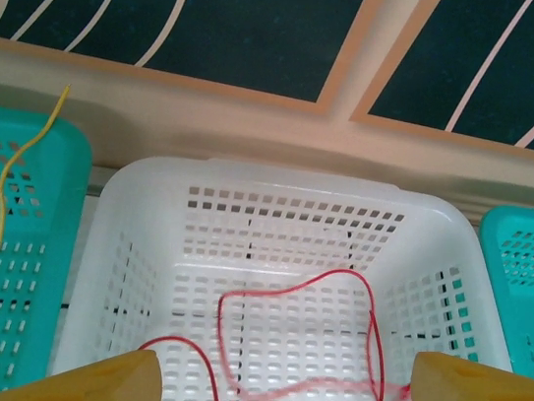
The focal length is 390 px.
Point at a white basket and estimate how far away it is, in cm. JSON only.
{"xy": [263, 177], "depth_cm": 26.9}
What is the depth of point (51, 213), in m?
0.30
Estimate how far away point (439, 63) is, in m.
0.26
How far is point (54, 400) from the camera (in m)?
0.07
